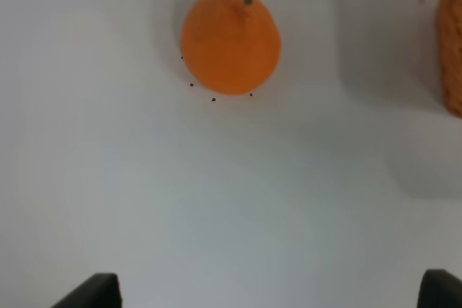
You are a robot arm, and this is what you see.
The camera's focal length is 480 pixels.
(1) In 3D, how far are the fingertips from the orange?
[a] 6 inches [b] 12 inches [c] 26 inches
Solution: [b]
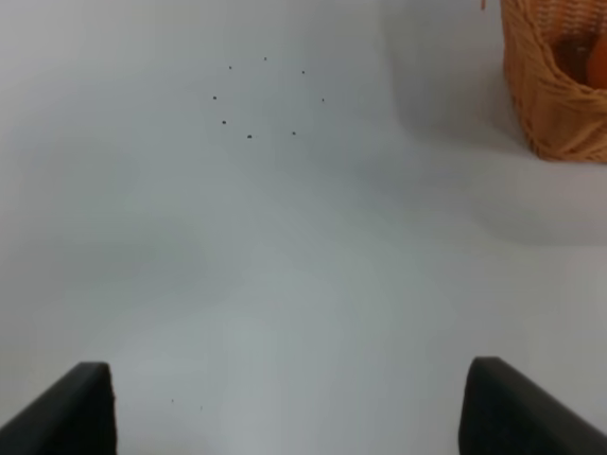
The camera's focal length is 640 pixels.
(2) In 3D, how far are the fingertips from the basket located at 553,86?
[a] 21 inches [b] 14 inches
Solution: [b]
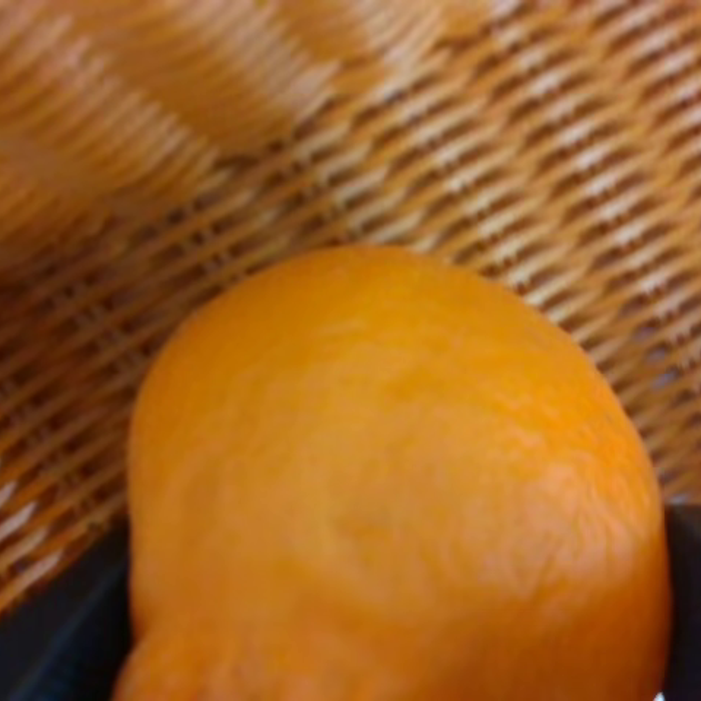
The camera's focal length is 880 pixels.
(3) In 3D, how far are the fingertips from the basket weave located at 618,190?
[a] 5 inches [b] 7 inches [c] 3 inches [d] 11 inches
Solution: [c]
